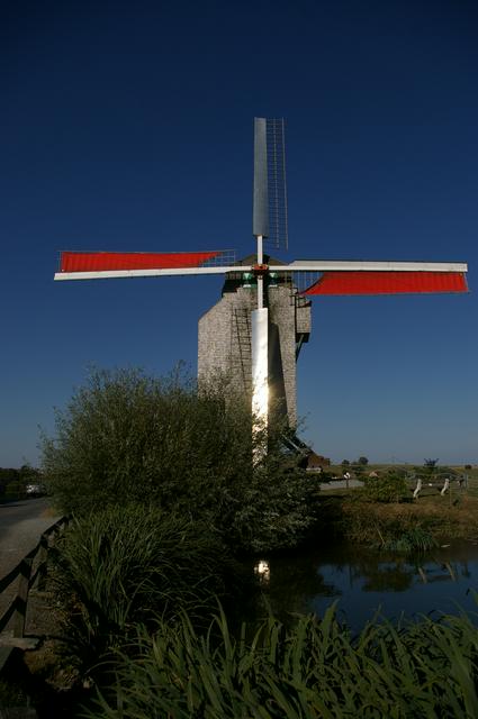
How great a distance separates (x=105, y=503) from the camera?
1402 cm

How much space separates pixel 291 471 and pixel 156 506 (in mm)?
5044

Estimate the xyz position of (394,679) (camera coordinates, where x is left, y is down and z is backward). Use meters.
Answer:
(-0.91, 1.87, -3.45)

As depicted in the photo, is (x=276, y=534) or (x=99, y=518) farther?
(x=276, y=534)

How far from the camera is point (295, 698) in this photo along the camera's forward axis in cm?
341

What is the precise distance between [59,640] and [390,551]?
505 inches

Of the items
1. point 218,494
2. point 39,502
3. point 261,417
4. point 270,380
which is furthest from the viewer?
point 39,502

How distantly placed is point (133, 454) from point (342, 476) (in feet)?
89.6

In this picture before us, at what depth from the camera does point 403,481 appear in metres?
25.6

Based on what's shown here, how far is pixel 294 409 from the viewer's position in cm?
2473

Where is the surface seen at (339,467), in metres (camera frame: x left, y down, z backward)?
(-8.98, 9.74, -52.91)

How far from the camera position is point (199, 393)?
59.3 ft

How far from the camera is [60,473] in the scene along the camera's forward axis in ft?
53.8

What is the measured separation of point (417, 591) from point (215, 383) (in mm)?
9047

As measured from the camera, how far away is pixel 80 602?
7.81 meters

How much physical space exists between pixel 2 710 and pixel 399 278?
78.0 feet

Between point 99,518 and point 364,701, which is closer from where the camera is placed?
point 364,701

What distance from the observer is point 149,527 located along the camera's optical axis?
8.88 metres

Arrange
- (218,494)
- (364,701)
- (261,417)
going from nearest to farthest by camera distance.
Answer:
(364,701)
(218,494)
(261,417)

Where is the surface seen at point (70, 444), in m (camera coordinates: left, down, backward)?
(4.67, 2.35, -16.31)

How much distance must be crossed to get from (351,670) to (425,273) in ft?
75.2

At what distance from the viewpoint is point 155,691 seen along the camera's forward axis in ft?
13.5

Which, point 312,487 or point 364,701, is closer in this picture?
point 364,701
